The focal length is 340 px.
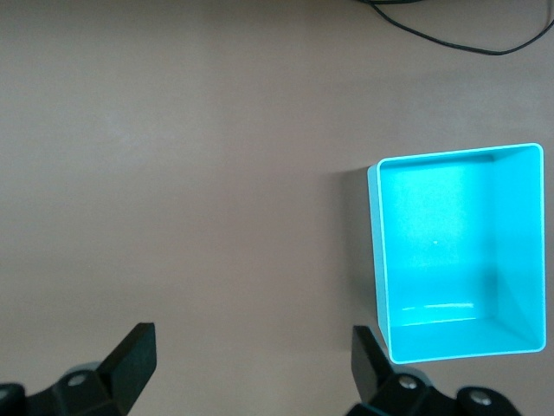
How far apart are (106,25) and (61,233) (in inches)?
14.68

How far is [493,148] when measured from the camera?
0.474m

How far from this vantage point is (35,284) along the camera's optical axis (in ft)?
2.028

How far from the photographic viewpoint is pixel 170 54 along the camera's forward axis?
1.855ft

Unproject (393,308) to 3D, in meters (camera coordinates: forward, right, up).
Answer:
(0.616, 0.211, -0.182)

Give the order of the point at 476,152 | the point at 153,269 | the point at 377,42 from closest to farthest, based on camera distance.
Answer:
1. the point at 476,152
2. the point at 377,42
3. the point at 153,269

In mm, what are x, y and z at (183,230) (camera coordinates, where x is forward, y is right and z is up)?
(601, -171, -39)

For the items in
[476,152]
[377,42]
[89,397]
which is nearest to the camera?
[89,397]

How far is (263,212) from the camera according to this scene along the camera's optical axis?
59.5 centimetres

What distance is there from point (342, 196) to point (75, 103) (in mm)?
493

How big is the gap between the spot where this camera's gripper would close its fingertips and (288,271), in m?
0.447

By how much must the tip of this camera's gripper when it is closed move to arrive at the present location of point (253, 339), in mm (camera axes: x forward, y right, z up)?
(460, -37, -182)

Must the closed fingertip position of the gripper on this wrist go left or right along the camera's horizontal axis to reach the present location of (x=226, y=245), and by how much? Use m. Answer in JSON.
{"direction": "left", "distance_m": 0.084}

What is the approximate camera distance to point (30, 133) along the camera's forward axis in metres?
0.586

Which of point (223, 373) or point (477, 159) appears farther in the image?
point (223, 373)

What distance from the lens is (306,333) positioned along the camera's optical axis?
62.1cm

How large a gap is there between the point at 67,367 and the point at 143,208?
0.348 metres

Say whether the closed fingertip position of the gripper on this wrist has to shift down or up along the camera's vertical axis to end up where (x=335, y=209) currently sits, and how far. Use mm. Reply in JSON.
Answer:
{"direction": "up", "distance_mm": 60}

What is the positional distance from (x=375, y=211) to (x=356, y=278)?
14.0 cm

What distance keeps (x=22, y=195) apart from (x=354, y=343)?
0.679 meters

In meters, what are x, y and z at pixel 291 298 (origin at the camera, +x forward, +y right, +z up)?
(0.613, 0.022, -0.163)

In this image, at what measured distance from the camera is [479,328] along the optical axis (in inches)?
23.04

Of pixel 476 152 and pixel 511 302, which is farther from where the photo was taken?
pixel 511 302

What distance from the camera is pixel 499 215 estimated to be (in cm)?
58.2

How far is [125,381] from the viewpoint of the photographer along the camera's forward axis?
120 millimetres

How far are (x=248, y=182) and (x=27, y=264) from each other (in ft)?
1.444

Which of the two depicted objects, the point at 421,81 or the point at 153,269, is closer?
the point at 421,81
